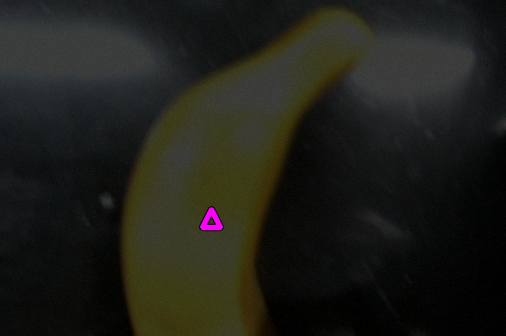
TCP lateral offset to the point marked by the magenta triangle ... left 0.010 meters
